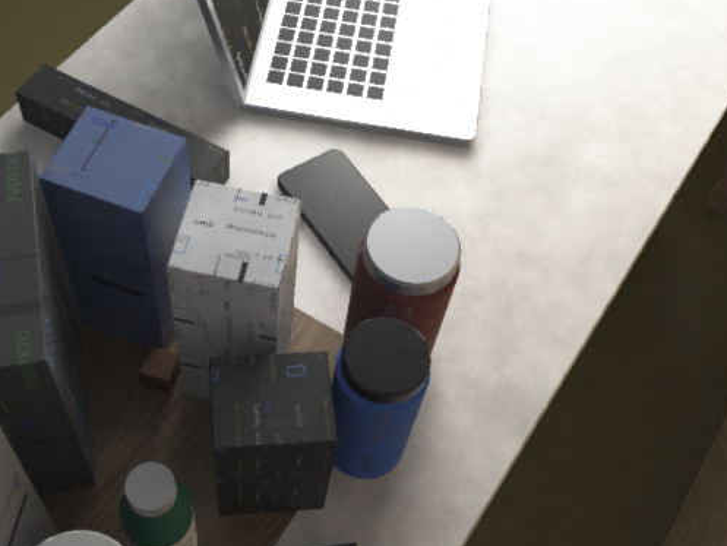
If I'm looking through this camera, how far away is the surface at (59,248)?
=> Approx. 68 cm
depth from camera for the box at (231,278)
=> Approx. 58 cm
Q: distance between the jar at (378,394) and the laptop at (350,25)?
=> Approx. 48 cm
